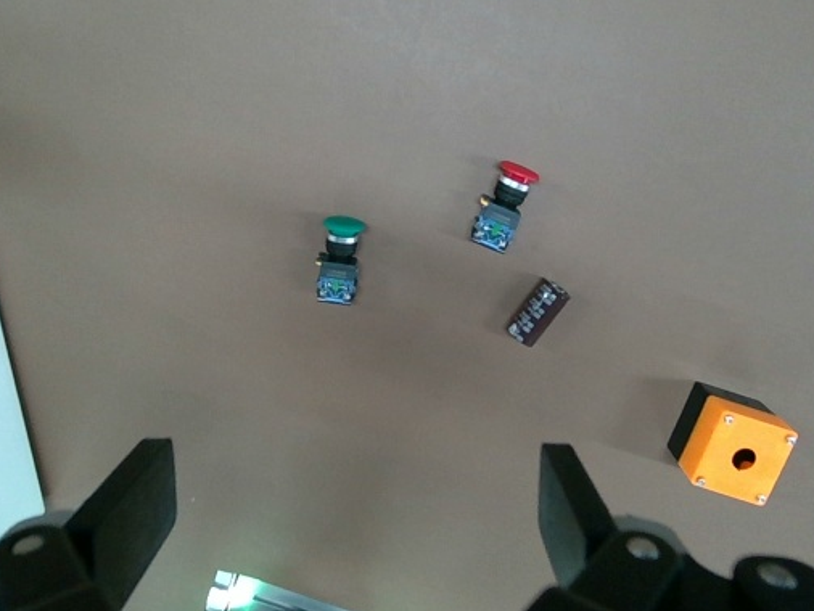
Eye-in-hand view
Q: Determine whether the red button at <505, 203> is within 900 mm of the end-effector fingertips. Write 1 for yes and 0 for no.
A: 1
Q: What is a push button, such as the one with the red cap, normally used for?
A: Operating an electrical circuit or machine
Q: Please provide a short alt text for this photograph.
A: A robotic gripper is positioned above a plain surface holding scattered electrical components and a box with a round hole.
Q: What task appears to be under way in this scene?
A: A gripper appears to be preparing to pick up or assemble parts laid out on a surface.
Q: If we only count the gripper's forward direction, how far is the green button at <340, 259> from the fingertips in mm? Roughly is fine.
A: roughly 420 mm
